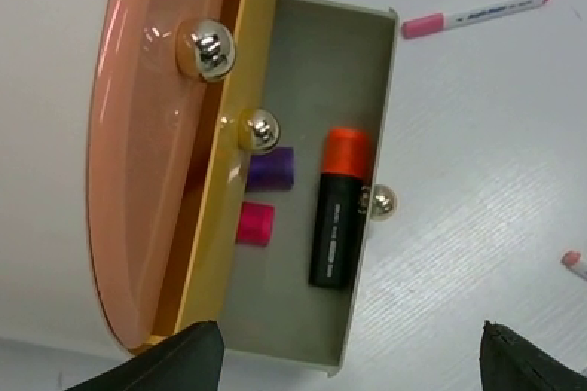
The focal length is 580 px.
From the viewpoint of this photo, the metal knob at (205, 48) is 20.7cm away.
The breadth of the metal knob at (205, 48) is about 2.1cm.
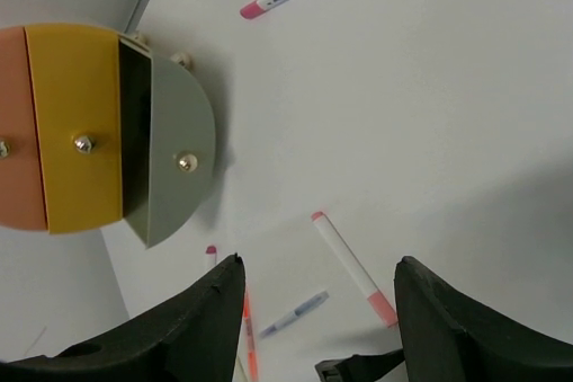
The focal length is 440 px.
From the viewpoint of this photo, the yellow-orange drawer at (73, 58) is 42.5cm away.
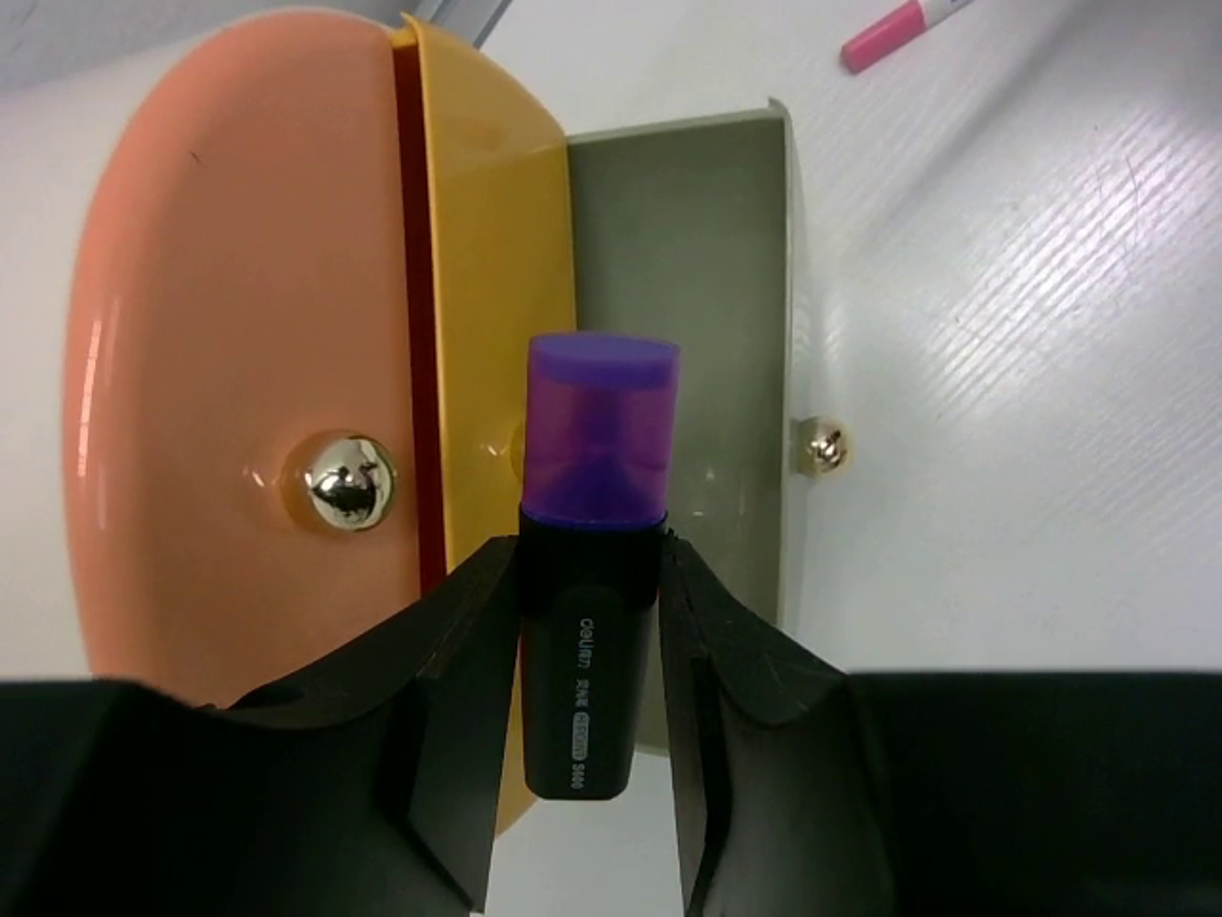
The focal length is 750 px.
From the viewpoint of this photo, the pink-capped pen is 29.8cm away.
